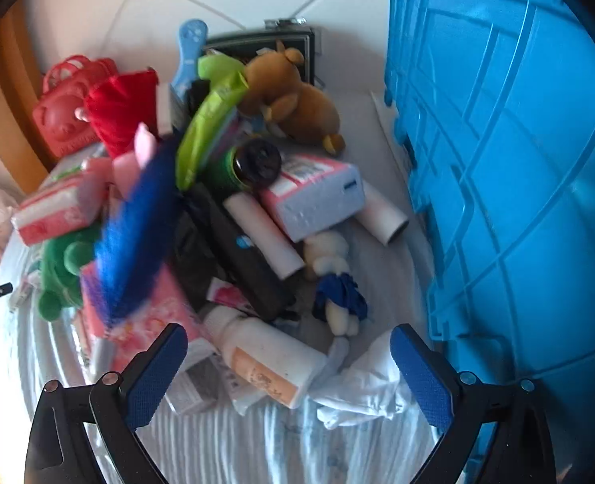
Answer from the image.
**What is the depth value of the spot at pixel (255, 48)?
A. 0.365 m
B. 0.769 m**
A.

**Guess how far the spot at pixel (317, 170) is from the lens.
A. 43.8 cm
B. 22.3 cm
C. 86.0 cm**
B.

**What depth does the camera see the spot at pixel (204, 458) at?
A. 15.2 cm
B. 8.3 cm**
A.

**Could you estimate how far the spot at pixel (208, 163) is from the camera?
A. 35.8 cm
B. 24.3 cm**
B.

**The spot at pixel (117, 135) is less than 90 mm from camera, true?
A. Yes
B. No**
B.

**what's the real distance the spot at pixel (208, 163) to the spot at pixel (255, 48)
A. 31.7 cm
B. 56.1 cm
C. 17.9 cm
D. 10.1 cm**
A.

